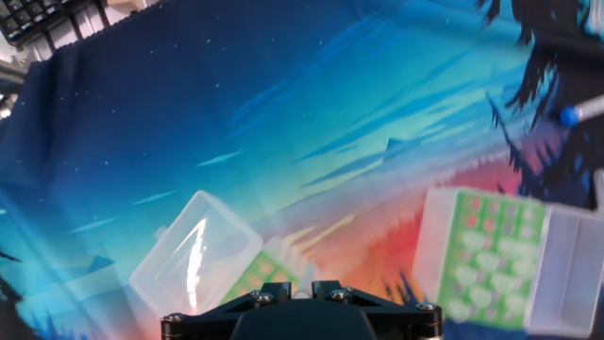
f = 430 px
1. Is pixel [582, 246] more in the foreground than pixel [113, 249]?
yes
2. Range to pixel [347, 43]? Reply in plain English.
From the viewpoint of this photo, pixel [347, 43] is 559 millimetres away.
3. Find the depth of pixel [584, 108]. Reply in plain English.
The photo places pixel [584, 108] at a depth of 539 millimetres.
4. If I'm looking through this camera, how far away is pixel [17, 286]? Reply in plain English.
Pixel [17, 286] is at a depth of 569 millimetres.
